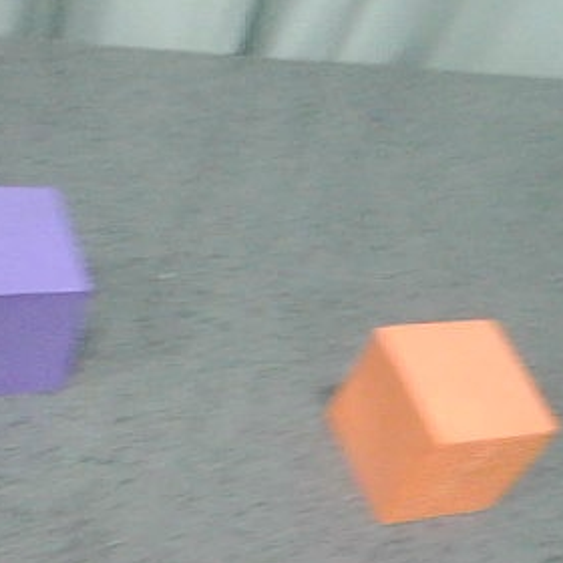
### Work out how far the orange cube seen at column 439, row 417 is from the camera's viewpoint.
around 388 millimeters

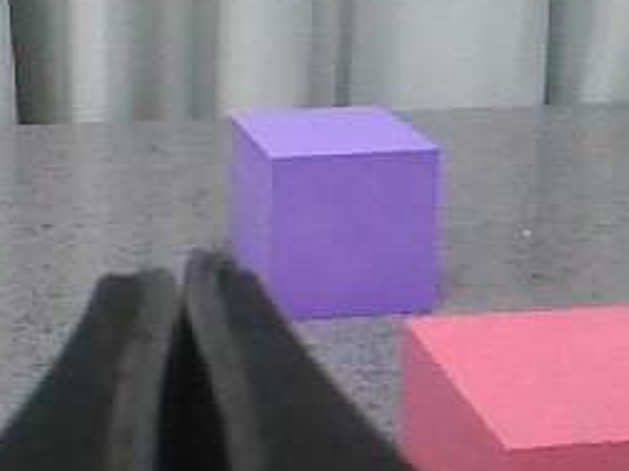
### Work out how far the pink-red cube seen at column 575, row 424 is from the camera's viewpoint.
around 240 millimeters

